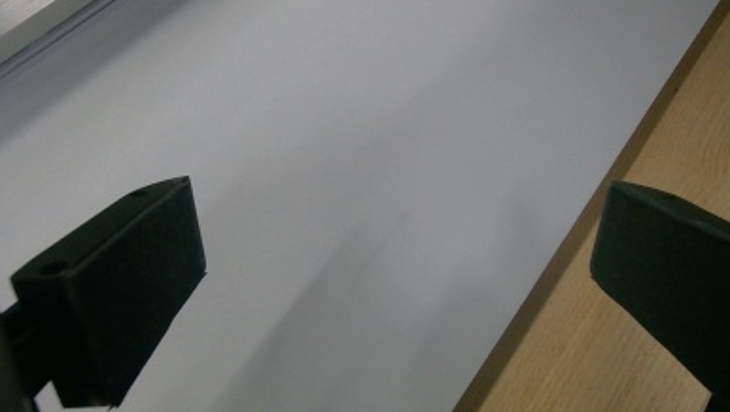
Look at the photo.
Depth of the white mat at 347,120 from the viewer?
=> Close to 16.2 cm.
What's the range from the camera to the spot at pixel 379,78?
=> About 17.1 cm.
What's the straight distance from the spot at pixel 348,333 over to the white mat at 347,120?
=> Around 8.2 cm, point to point.
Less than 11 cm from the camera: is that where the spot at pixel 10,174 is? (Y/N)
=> N
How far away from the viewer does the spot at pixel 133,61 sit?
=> It's roughly 19.6 cm from the lens.
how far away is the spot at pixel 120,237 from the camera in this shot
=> 6.8 cm.
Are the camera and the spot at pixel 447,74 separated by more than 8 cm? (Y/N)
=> Y
